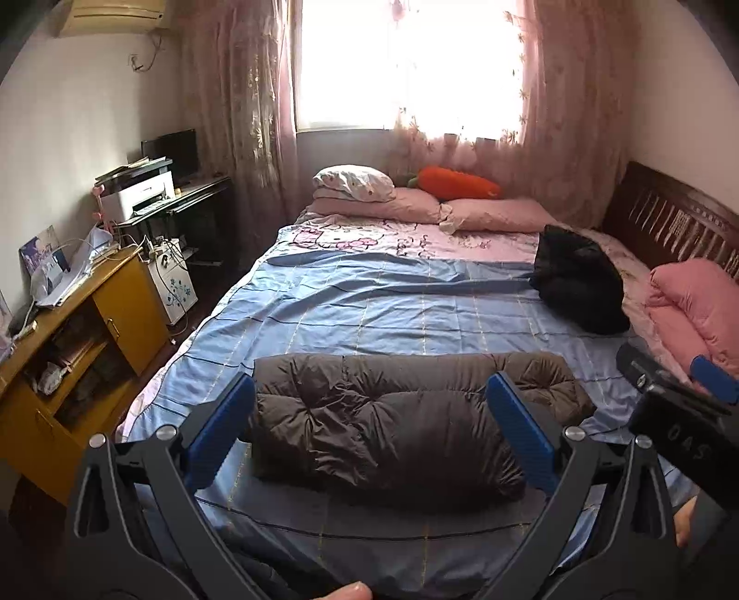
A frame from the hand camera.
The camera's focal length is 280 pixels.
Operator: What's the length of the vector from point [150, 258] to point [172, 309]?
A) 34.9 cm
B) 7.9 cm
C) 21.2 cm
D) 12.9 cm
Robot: A) 34.9 cm
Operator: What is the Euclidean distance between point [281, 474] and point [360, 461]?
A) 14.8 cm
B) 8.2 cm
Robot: A) 14.8 cm
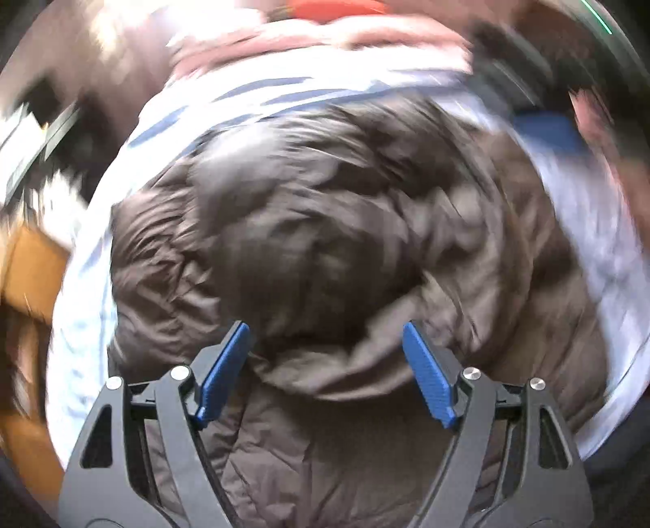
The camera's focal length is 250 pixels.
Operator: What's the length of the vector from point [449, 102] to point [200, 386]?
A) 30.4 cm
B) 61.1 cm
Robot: B) 61.1 cm
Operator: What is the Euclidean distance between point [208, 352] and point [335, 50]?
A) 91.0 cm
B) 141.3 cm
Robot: A) 91.0 cm
